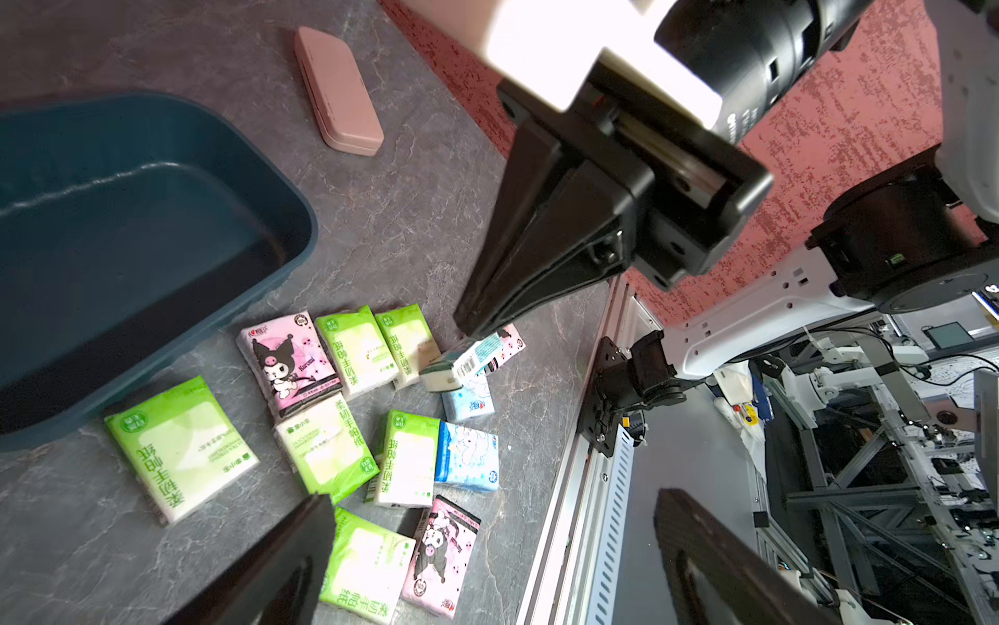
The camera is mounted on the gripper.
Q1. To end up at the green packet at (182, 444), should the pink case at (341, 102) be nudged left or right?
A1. Left.

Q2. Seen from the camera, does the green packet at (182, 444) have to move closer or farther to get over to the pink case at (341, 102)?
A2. Farther.

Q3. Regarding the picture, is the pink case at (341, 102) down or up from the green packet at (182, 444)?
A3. Up.

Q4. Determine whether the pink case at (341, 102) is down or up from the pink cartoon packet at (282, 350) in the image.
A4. Up.

